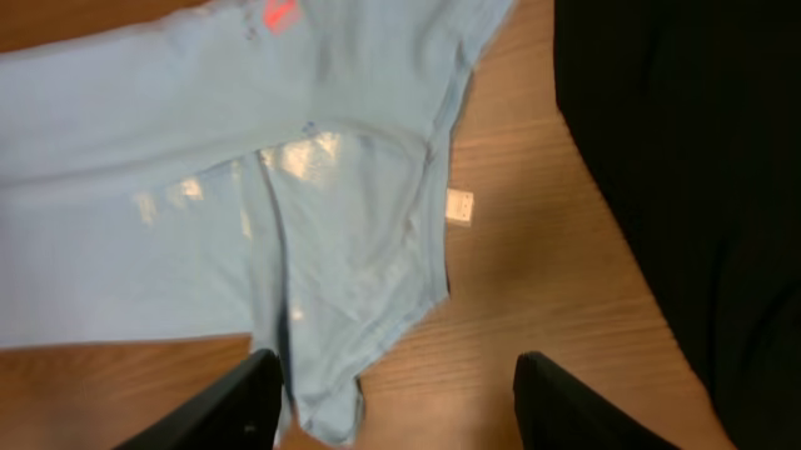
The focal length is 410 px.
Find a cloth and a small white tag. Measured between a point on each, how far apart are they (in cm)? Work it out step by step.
Cloth: at (680, 69), depth ≈ 30.7 cm
Small white tag: at (459, 199), depth ≈ 36.7 cm
Difference in the image plane ≈ 18.7 cm
Depth difference = 36.7 − 30.7 = 6.0 cm
Total distance = √(difference in the image plane² + depth difference²) = √(18.7² + 6.0²) = 19.6 cm
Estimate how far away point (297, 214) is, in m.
0.404
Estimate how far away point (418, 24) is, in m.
0.352
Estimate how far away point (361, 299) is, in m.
0.401
